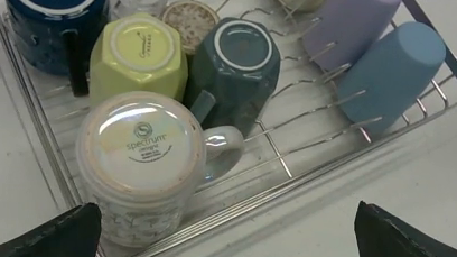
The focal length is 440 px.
Please report the left/right offset of the yellow-green faceted ceramic cup seen at (139, 55) from the gripper.
7.1 cm left.

Determine the axial distance between the fingertips and the teal cup seen at (233, 75).
19.2 cm.

